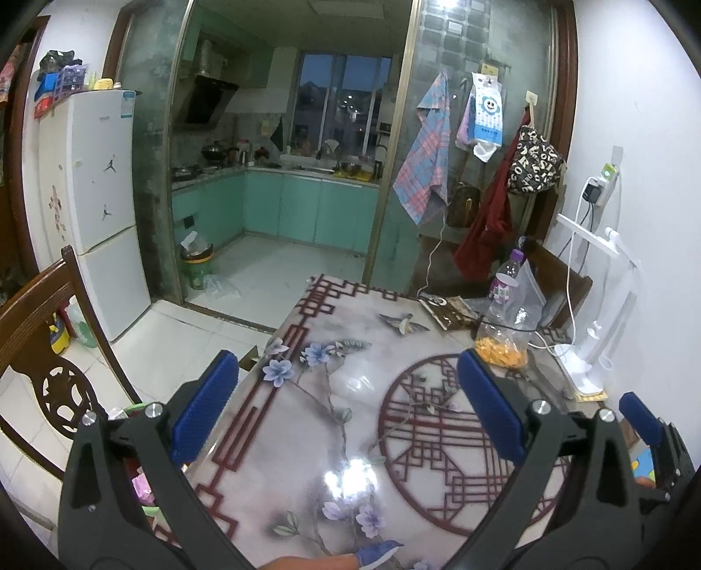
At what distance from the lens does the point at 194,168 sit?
178.3 centimetres

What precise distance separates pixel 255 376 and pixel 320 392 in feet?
0.403

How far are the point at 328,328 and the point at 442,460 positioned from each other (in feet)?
1.229

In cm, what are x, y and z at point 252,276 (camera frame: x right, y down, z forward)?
(-79.8, 0.6, 213.5)

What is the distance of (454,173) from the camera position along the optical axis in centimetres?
100.3

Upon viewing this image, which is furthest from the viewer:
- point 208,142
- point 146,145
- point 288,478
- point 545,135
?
point 208,142

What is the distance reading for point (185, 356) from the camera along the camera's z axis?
128.2cm

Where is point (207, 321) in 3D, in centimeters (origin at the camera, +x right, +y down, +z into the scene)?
(-92.8, 30.0, 157.2)

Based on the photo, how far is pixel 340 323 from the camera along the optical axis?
625 mm

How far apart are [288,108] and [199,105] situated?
1143 millimetres

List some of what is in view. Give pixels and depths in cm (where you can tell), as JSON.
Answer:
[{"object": "clear plastic bottle", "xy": [504, 294]}, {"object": "wooden chair", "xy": [40, 316]}, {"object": "green-rimmed bin", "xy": [136, 408]}, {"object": "patterned table", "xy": [307, 439], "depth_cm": 35.7}, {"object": "brown packet", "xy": [451, 311], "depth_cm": 68.1}]

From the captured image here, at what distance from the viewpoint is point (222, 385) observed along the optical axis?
0.311ft

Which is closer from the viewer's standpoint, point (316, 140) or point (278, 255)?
point (278, 255)

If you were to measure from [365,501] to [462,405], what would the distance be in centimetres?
27.0

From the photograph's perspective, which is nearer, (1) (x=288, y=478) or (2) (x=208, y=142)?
(1) (x=288, y=478)

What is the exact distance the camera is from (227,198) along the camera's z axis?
232.3 centimetres

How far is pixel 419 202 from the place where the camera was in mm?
1014

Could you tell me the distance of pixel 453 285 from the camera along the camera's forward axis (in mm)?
1234
